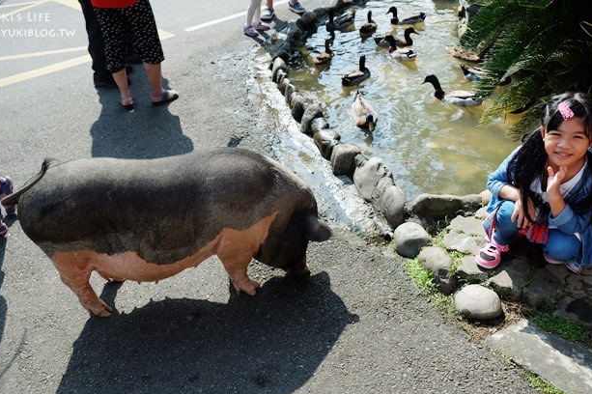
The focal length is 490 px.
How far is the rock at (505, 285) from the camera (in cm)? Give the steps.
Edges: (490, 277), (518, 299)
Physical size ≈ 26.9 cm
Size in pixels = √((518 − 490)² + (299 − 277)²) = 36 px
Distance from the camera = focal length × physical size / size in pixels = 490 × 26.9 / 36 = 366.1 cm
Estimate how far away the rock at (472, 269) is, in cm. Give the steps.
Edges: (456, 272), (489, 272)
Physical size ≈ 25.6 cm
Size in pixels = 489 − 456 = 33 px
Distance from the camera = focal length × physical size / size in pixels = 490 × 25.6 / 33 = 380.1 cm
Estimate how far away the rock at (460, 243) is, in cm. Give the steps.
Edges: (443, 238), (479, 247)
Physical size ≈ 31.5 cm
Size in pixels = √((479 − 443)² + (247 − 238)²) = 37 px
Distance from the camera = focal length × physical size / size in pixels = 490 × 31.5 / 37 = 417.2 cm
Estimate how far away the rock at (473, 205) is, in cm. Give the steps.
Edges: (462, 204), (483, 204)
Physical size ≈ 19.5 cm
Size in pixels = 483 − 462 = 21 px
Distance from the camera = focal length × physical size / size in pixels = 490 × 19.5 / 21 = 455.0 cm
